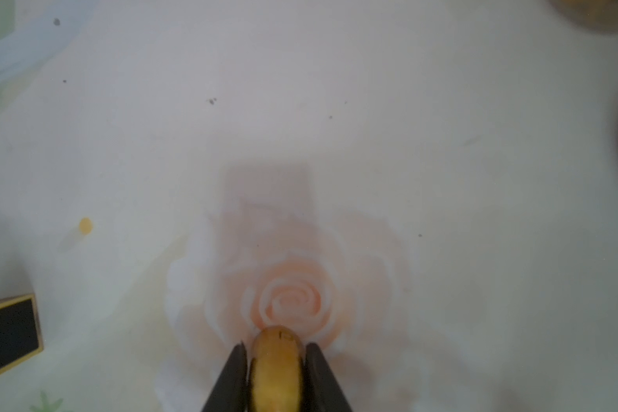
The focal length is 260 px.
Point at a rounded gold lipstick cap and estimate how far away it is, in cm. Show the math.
Pixel: (276, 370)
Endpoints: (249, 377), (303, 378)
Apparent span = sqrt((303 - 249)^2 + (378 - 377)^2) = 54 px
True span ≈ 1.6 cm
Depth = focal length * true span / apparent span = 260 * 1.6 / 54 = 7.7 cm
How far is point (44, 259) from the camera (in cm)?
10.9
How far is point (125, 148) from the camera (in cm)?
10.7
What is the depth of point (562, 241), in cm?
9.4
